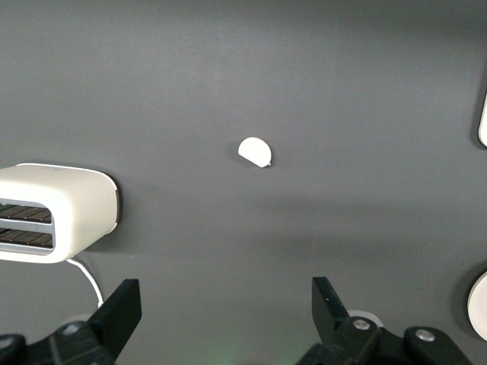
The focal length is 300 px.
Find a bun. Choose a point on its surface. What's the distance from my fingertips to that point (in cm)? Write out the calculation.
Where the fingertips would meet: pixel (227, 297), depth ≈ 16.4 cm
Bun: pixel (256, 152), depth ≈ 53.7 cm
Forward = object depth - fingertip depth = 53.7 - 16.4 = 37.3 cm
Right of the fingertips ≈ 3.0 cm
Down from the fingertips ≈ -12.3 cm
Straight-line distance = √(forward² + right² + down²) = √(37.3² + 3.0² + (-12.3)²) = 39.4 cm
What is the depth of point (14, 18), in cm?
54.5
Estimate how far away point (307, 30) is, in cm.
51.8
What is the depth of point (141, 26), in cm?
53.4
